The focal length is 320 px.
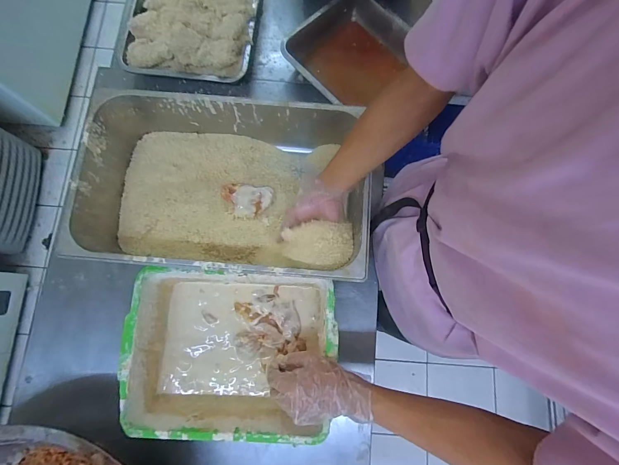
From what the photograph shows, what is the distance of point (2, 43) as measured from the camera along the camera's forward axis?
4.693 feet

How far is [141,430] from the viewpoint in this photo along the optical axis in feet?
1.651

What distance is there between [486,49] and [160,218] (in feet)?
2.069

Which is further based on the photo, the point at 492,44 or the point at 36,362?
the point at 36,362

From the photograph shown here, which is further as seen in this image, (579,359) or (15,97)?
(15,97)

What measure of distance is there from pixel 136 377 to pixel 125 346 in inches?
2.26

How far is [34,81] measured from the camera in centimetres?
155.5

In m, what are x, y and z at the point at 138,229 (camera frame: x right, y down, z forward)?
(-0.353, -0.006, 0.654)

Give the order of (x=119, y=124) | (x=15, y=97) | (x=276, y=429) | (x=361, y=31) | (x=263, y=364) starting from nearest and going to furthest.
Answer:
(x=276, y=429) < (x=263, y=364) < (x=119, y=124) < (x=361, y=31) < (x=15, y=97)

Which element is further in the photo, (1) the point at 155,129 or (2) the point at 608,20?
(1) the point at 155,129

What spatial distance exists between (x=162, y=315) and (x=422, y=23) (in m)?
0.611

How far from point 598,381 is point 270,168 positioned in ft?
2.036

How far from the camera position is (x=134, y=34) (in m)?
0.716

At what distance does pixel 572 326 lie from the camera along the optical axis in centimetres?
22.3

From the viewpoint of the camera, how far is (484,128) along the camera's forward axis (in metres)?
0.279

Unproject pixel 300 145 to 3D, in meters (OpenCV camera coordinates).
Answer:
(-0.021, -0.195, 0.708)

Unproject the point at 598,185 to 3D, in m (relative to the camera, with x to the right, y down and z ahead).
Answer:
(0.170, -0.028, 0.186)

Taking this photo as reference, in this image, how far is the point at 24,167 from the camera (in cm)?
153.9

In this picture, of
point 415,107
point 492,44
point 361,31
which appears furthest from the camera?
point 361,31

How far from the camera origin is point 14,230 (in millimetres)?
1498

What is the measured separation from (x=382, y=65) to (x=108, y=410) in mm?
1041

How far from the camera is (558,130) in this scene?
0.205 m

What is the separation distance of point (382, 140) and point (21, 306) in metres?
1.873
